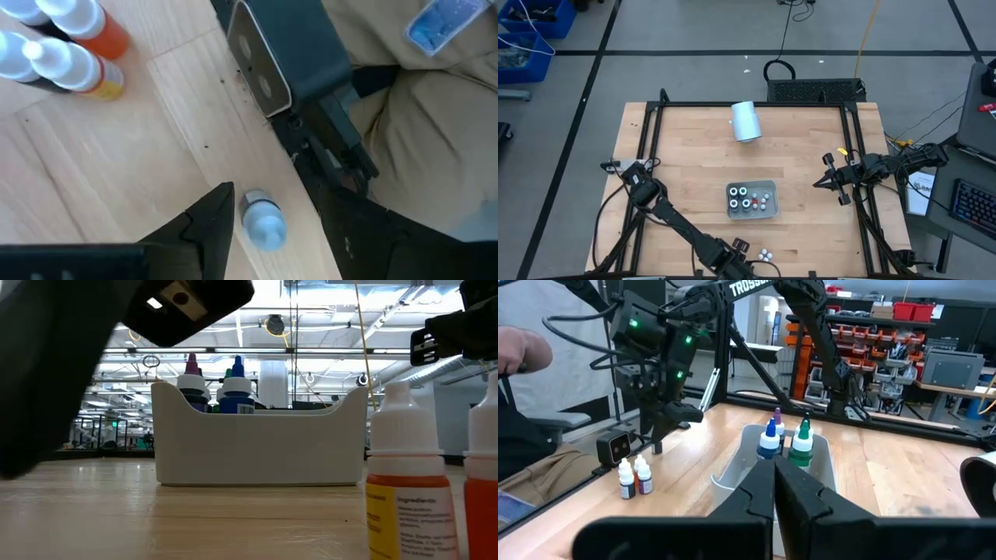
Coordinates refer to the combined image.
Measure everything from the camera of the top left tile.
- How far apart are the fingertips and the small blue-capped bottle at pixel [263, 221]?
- I estimate 0.022 metres.
